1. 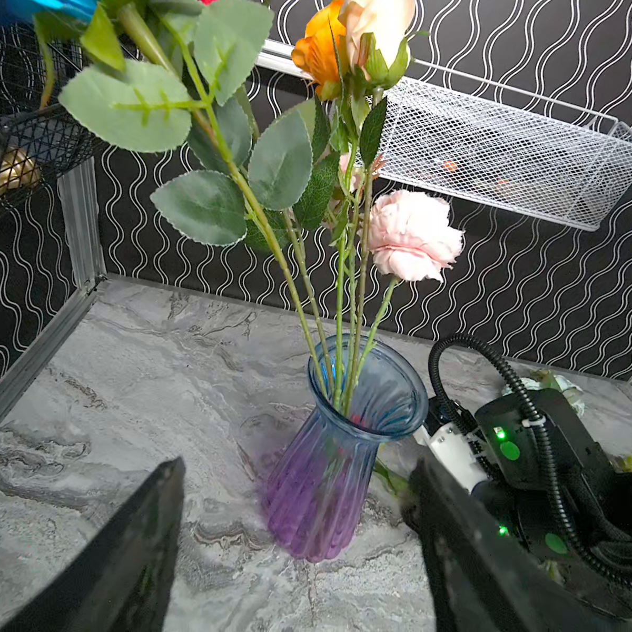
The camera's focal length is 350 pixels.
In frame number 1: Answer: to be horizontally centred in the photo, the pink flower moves left.
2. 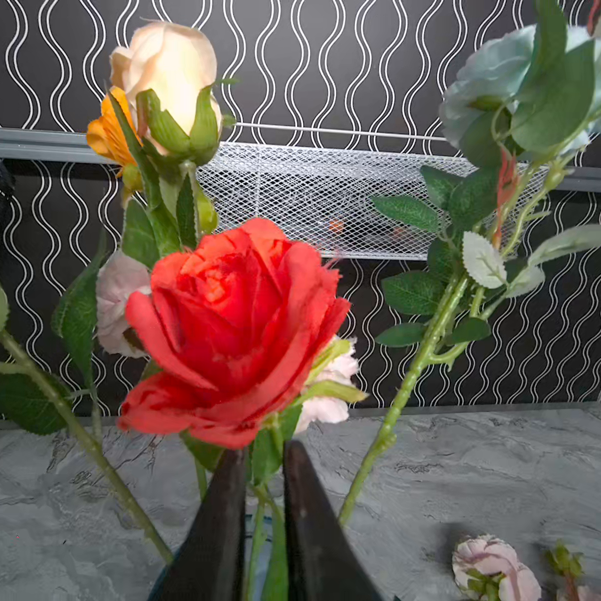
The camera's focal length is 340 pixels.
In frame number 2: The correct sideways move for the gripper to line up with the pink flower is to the right.
